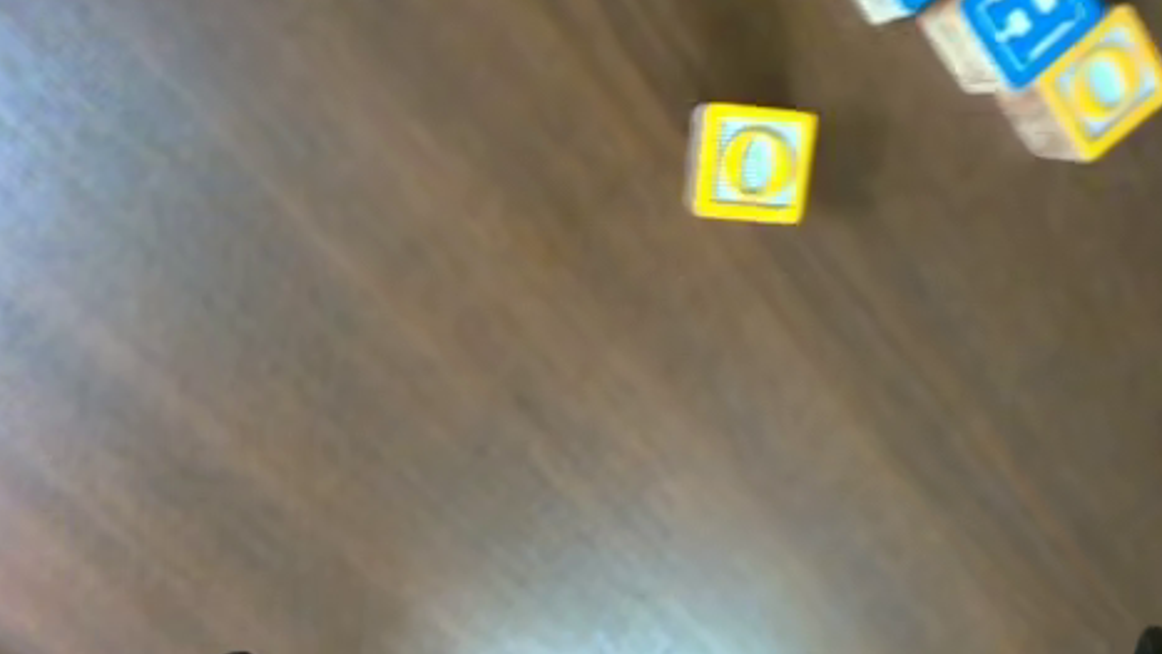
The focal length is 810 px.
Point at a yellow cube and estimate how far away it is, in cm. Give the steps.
Pixel: (752, 150)
Endpoints: (691, 158), (810, 170)
Size in pixels = sqrt((810 - 691)**2 + (170 - 158)**2) = 120 px
Actual size ~ 3.3 cm
Depth = focal length * actual size / size in pixels = 810 * 3.3 / 120 = 22.3 cm
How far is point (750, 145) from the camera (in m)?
0.22
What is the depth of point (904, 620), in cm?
31.6
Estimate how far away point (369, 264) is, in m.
0.26
